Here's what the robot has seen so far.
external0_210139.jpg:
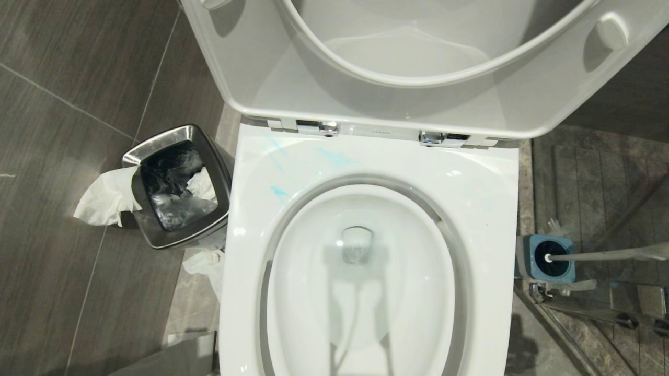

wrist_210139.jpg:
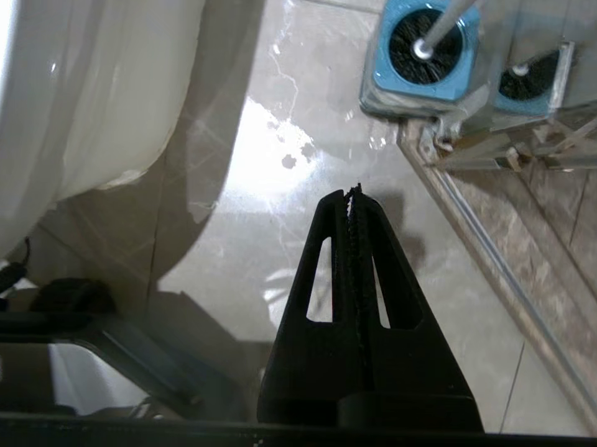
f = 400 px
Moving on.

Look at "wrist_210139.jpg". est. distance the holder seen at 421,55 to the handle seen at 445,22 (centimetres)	6.5
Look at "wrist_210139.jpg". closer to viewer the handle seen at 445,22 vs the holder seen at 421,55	handle
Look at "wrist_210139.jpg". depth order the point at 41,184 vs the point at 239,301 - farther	point at 239,301
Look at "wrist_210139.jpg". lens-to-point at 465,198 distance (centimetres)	56.4
